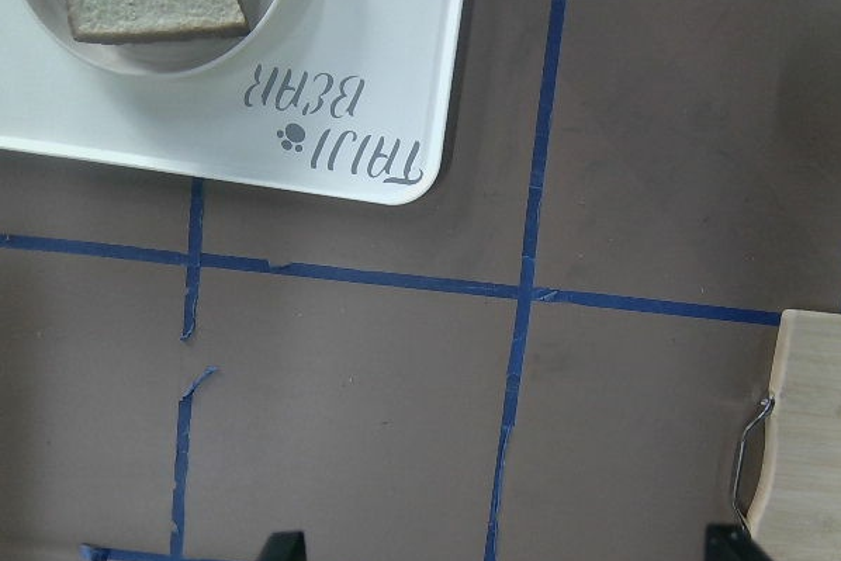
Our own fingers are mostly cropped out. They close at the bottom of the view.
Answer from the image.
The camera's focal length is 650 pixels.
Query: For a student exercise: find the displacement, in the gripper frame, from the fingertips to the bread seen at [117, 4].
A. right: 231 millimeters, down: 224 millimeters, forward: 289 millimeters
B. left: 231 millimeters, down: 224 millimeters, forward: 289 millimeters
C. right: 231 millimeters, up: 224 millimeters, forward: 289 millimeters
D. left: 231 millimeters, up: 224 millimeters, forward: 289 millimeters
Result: D
